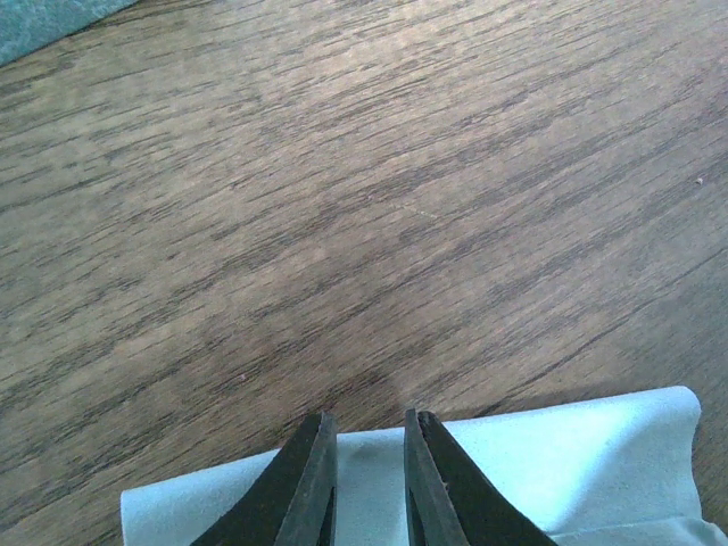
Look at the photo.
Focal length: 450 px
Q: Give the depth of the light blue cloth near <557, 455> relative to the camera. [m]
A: 0.109 m
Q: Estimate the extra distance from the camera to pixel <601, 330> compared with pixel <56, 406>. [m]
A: 0.032 m
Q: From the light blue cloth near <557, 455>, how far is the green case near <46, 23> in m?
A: 0.153 m
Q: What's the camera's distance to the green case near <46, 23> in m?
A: 0.095 m
